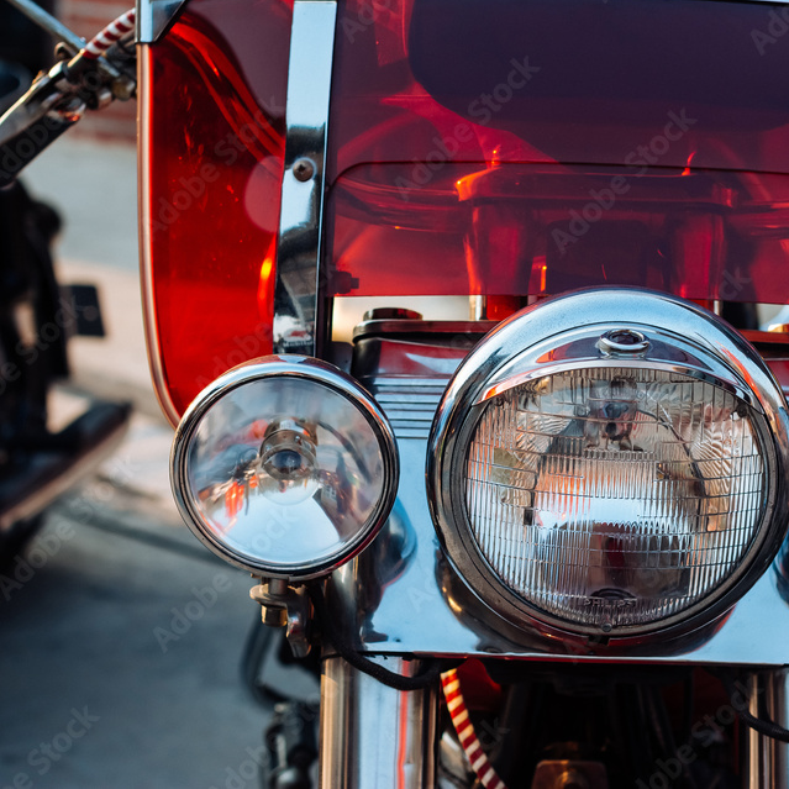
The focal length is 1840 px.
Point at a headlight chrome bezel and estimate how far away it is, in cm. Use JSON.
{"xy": [576, 352], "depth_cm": 95.7}
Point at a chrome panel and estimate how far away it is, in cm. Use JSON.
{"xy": [459, 621], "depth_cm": 103.5}
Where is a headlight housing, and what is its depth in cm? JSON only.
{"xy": [613, 464], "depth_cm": 98.5}
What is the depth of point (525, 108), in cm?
115.0
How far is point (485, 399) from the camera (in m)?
0.967
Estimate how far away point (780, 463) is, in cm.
97.7
